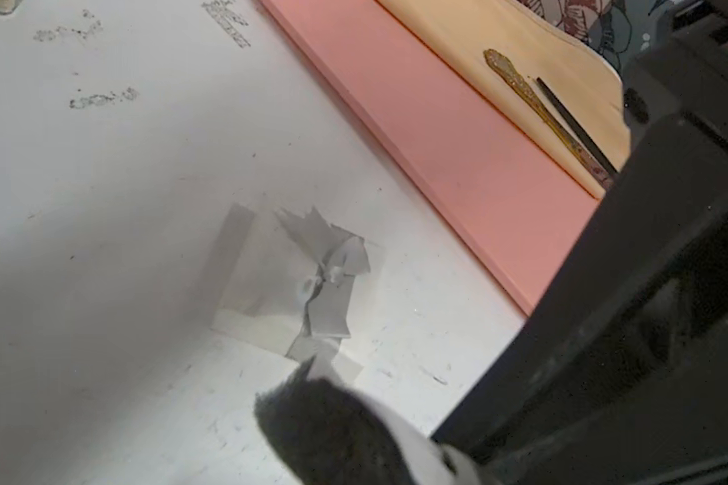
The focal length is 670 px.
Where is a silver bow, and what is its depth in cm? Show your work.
Position in the image: (337, 251)
Edges: (318, 213), (345, 337)
Size in the image = sqrt((345 - 318)^2 + (337 - 213)^2) = 127 px
Real size: about 6.7 cm
Depth = focal length * real size / size in the image = 670 * 6.7 / 127 = 35.3 cm
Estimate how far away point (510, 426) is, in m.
0.113
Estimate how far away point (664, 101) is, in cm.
12.5
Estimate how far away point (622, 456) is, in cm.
9.9
